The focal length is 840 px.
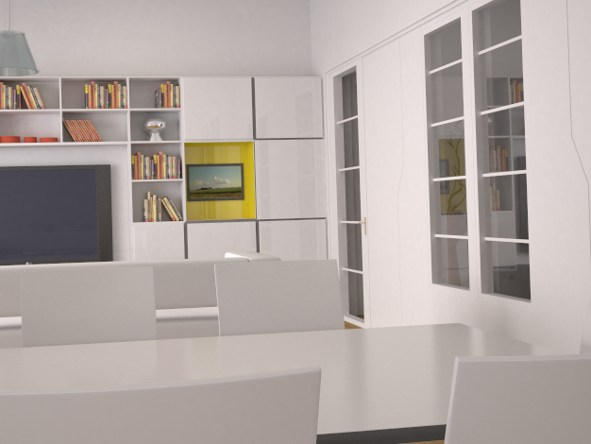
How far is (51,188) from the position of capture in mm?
8245

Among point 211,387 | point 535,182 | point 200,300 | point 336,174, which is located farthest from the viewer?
point 336,174

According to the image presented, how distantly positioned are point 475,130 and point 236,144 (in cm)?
372

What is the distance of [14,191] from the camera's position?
8.15 m

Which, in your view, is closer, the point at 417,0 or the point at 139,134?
the point at 417,0

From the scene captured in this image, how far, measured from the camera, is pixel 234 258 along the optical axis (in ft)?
15.4

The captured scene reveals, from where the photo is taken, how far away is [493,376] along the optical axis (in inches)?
45.0

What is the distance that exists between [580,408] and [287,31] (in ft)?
26.9

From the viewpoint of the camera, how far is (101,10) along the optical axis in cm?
852

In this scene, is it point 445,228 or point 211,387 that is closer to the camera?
point 211,387

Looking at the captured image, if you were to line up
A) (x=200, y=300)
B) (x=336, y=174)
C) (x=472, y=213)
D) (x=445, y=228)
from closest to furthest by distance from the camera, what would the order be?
(x=200, y=300), (x=472, y=213), (x=445, y=228), (x=336, y=174)

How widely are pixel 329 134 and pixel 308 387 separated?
7.54 m

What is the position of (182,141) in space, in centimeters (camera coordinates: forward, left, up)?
(838, 114, 82)

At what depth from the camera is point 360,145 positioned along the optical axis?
25.2ft

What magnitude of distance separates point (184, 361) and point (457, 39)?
419cm

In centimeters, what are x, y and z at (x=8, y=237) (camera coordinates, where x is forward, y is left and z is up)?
(815, 285, -16)

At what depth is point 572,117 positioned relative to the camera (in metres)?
4.52

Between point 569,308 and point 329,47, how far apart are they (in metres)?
4.57

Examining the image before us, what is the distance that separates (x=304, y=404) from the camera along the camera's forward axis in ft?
3.58

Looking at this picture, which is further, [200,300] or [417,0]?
[417,0]

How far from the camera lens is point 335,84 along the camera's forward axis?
8387 mm

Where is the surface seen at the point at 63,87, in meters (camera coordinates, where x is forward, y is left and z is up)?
(8.35, 2.36, 1.37)

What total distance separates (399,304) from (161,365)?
16.0 ft
